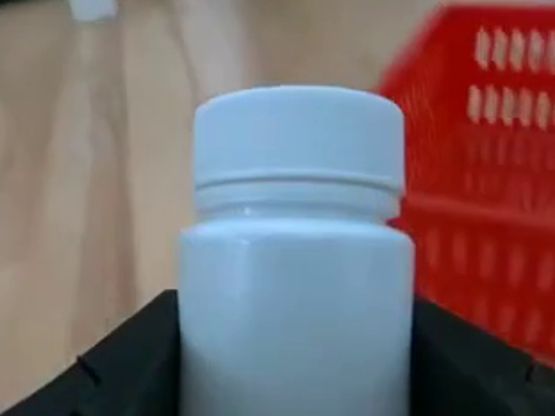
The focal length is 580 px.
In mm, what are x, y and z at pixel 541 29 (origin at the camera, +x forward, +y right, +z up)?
(251, 109, 74)

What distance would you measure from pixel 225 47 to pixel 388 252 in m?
0.360

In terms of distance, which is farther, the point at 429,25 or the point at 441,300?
the point at 429,25

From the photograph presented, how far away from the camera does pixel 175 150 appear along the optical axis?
304 mm

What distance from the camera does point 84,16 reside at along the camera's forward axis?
1.654ft

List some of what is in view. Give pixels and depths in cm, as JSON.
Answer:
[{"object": "pill bottle", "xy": [297, 318], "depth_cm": 7.9}]

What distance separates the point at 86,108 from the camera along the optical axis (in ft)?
1.192

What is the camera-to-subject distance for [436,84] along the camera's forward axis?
25.5 cm

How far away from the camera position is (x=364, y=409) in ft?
0.265

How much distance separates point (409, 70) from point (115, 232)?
0.458 ft

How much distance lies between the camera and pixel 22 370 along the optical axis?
19.2cm

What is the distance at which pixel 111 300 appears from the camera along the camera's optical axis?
21.6cm

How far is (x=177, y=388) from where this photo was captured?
0.088 metres

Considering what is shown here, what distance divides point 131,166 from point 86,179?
0.078 feet

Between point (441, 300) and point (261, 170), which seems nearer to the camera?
point (261, 170)

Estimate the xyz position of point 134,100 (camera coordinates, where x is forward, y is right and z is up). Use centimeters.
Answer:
(36.2, -9.2, 6.8)

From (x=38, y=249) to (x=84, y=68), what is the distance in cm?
21.6

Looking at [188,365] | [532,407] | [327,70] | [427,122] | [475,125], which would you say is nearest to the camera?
[532,407]
